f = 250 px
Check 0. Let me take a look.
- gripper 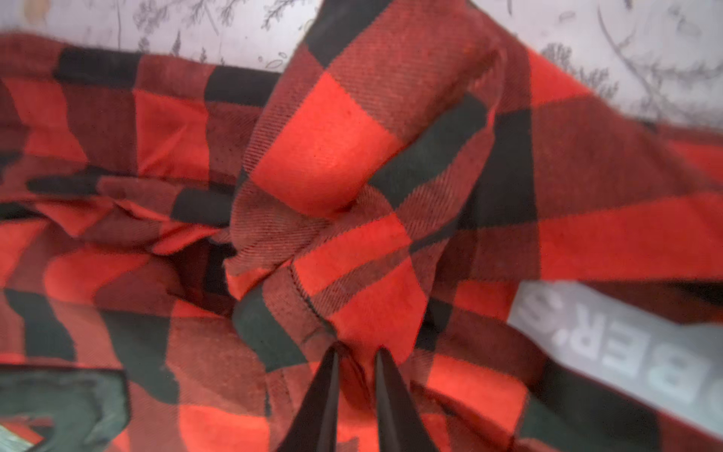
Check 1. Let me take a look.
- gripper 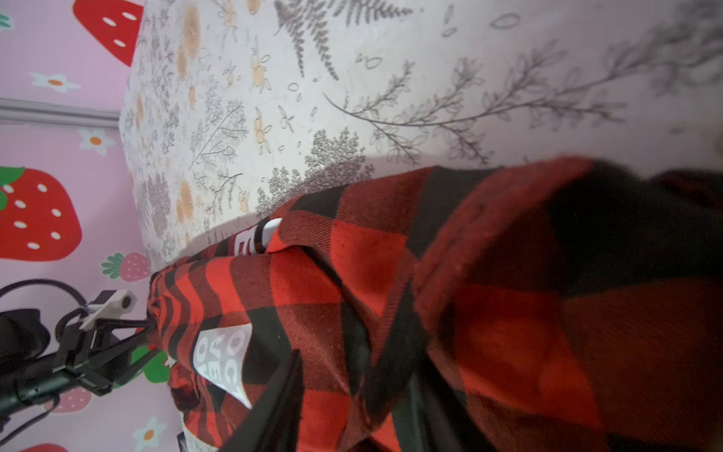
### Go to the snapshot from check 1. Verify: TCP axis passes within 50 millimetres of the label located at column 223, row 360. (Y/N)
N

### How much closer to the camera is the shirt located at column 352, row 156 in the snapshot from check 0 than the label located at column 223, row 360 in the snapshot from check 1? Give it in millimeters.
96 millimetres

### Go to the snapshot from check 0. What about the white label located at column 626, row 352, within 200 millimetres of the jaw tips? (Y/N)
Y

